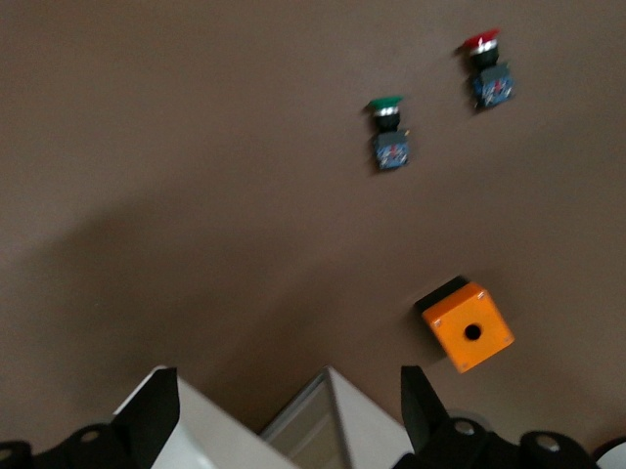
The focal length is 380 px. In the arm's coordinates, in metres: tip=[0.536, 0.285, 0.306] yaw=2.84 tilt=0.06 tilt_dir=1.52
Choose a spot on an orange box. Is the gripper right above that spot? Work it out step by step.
Orange box: pixel (467, 325)
Going straight down, the gripper lands at: (300, 240)
Offset right in the picture ~ 0.192 m
Offset up in the picture ~ -0.094 m
Picture right, in the arm's axes = (cos(yaw), sin(yaw)) = (cos(2.84), sin(2.84)) = (-0.955, 0.297)
Picture up, in the arm's axes = (-sin(yaw), cos(yaw)) = (-0.297, -0.955)
Move = offset right * picture right + offset up * picture up = 0.192 * (-0.955, 0.297) + (-0.094) * (-0.297, -0.955) = (-0.155, 0.147) m
Goal = tip + move = (0.536, 0.285) + (-0.155, 0.147) = (0.381, 0.432) m
Distance to move = sqrt((-0.155)**2 + 0.147**2) = 0.214 m
Lined up (within 0.02 m)? 0.214 >= 0.02, so no
